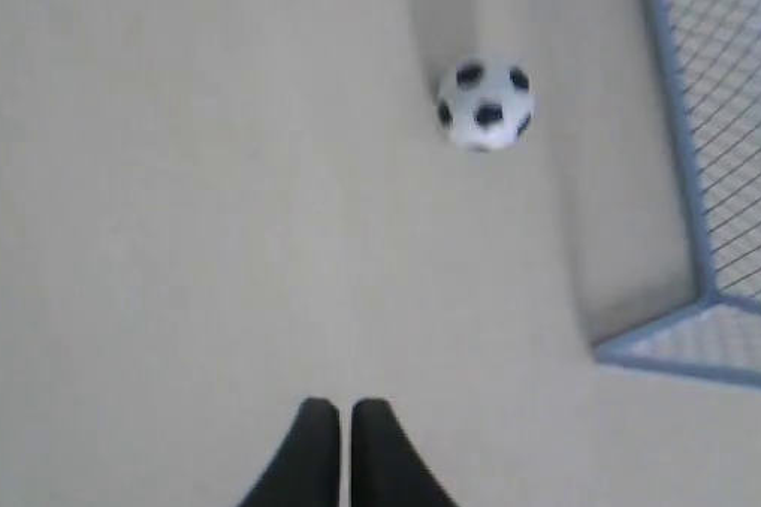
The depth of the soccer ball is 285 mm.
The real width of the soccer ball is roughly 38 mm.
